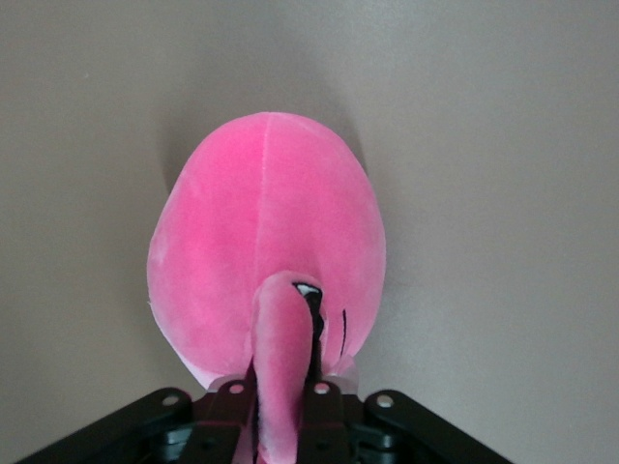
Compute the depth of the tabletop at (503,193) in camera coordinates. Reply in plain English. That's 10.5 in.
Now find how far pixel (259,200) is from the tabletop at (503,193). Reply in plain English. My estimate is 7.5 in.
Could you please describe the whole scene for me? A pink, rounded plush toy sits against a plain grey surface, with a long pink part hanging down in front and a partly hidden black-and-white eye. The black jaws of a gripper reach in from the bottom edge around the lower part of the toy. Nothing else is on the surface.
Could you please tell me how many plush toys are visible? One
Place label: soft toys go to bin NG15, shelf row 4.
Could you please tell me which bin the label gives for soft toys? NG15
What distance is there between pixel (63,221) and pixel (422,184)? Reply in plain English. Somewhere around 11.5 in.
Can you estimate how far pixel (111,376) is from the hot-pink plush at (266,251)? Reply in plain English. It comes to 12.2 in.
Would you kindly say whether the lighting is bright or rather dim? Rather dim
